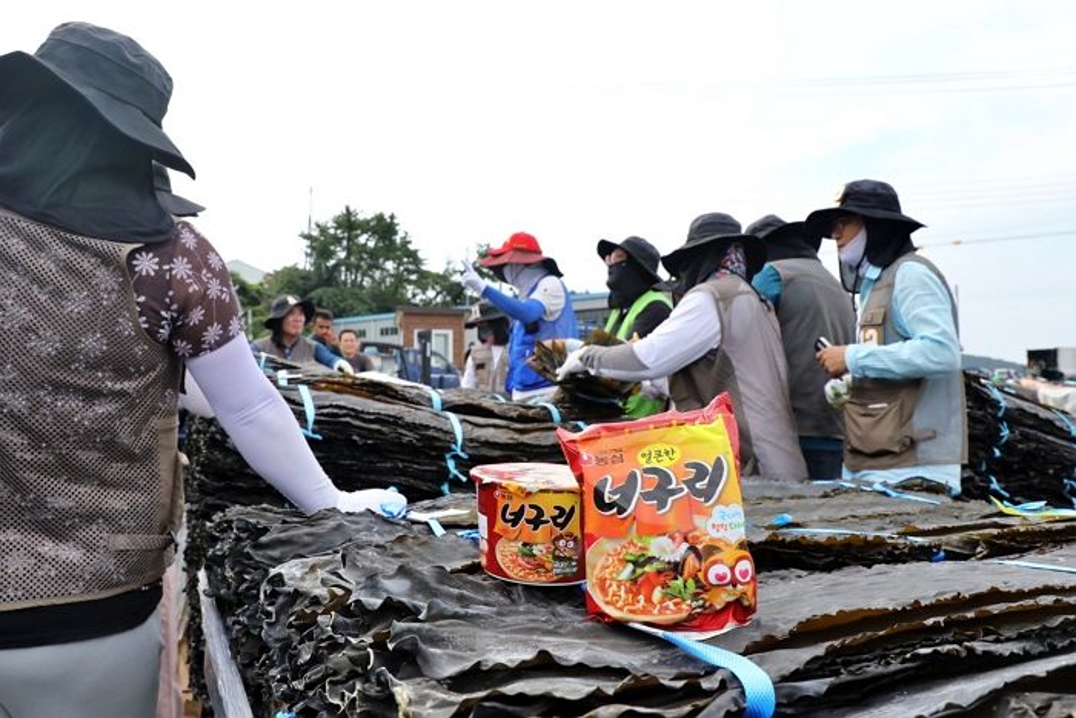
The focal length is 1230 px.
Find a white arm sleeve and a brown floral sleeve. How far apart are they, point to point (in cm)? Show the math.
White arm sleeve: pixel (262, 425), depth ≈ 183.6 cm
Brown floral sleeve: pixel (185, 294), depth ≈ 171.4 cm
Gap across the image ≈ 20.4 cm
Depth gap = 183.6 - 171.4 = 12.2 cm
Straight-line distance = sqrt(gap across the image^2 + depth gap^2) = sqrt(20.4^2 + 12.2^2) = 23.8 cm
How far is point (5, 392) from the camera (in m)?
1.619
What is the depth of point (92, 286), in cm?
165.0
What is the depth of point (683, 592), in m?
1.348
